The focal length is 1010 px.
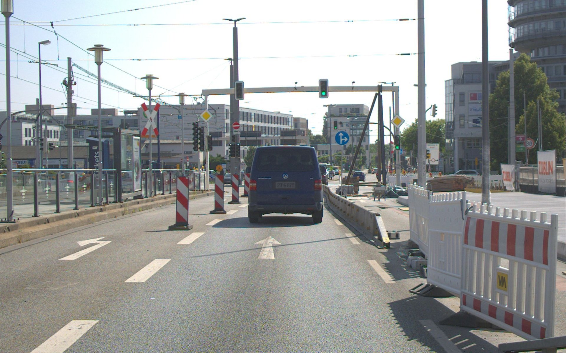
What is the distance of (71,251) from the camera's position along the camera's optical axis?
1676cm

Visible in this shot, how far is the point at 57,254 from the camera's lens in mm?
16383

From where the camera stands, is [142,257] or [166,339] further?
[142,257]

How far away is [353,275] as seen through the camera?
1351cm

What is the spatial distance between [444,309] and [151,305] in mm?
3034

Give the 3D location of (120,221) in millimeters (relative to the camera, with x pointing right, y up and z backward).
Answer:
(-4064, -1224, -25545)

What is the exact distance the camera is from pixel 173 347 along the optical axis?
826 cm

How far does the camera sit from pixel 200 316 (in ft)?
32.6

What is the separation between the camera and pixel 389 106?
5555 cm

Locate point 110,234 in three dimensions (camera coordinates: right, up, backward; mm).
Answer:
(-3538, -1261, -20924)

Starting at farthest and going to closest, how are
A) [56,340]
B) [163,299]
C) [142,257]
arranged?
[142,257] > [163,299] > [56,340]

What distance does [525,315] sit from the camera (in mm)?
7833

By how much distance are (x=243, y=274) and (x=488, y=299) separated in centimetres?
542

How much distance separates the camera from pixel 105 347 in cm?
822

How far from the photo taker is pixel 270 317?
972cm

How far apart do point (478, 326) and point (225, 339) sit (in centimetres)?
230

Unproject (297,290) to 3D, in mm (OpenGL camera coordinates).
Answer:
(195, -1373, -11889)

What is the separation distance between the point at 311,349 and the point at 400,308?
8.37 feet

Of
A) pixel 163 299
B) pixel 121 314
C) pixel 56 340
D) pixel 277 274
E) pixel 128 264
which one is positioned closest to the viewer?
pixel 56 340

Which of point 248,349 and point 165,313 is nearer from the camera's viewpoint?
point 248,349

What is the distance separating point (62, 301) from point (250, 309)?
214 cm

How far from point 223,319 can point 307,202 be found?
48.1ft

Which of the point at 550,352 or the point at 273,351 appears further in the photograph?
the point at 273,351
